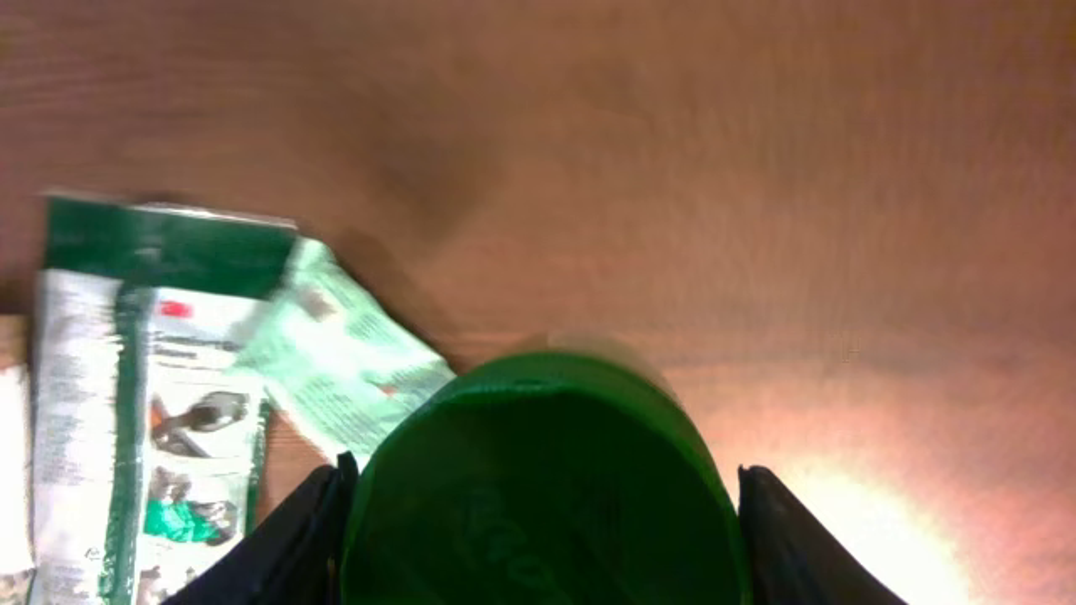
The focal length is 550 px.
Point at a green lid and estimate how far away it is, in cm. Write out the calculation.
Pixel: (543, 498)
Opposite edges: (362, 478), (718, 478)
Size in pixels = 718 - 362 = 356 px
Physical size ≈ 5.5 cm
Depth = focal length · physical size / size in pixels = 550 · 5.5 / 356 = 8.5 cm
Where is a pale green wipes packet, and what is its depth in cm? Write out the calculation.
Pixel: (345, 367)
Opposite edges: (280, 409), (378, 307)
Size in pixels = √((378 - 280)² + (409 - 307)²) = 141 px
Physical size ≈ 6.5 cm
Depth = focal length · physical size / size in pixels = 550 · 6.5 / 141 = 25.4 cm
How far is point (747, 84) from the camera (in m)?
0.278
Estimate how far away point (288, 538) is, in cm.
6.8
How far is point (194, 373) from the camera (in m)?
0.286
